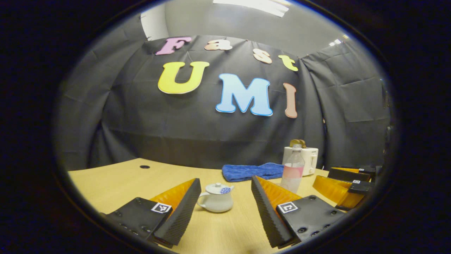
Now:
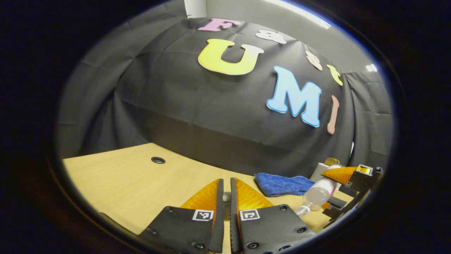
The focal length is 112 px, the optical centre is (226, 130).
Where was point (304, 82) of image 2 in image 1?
[250, 80]
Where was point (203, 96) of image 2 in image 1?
[167, 115]
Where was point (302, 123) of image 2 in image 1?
[254, 116]
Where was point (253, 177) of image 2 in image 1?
[221, 170]
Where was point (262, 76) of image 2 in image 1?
[210, 86]
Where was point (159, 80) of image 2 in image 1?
[133, 108]
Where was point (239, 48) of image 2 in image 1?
[188, 67]
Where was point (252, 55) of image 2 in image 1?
[198, 71]
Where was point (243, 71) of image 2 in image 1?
[192, 87]
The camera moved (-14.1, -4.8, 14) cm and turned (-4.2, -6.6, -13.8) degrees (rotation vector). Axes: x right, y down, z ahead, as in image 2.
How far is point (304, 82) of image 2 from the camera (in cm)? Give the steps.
Same point in image 1: (250, 80)
Lens distortion: too large to triangulate
Depth ≈ 51.3 cm
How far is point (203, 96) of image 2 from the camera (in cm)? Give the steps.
Same point in image 1: (167, 115)
Lens distortion: too large to triangulate
Depth ≈ 49.2 cm
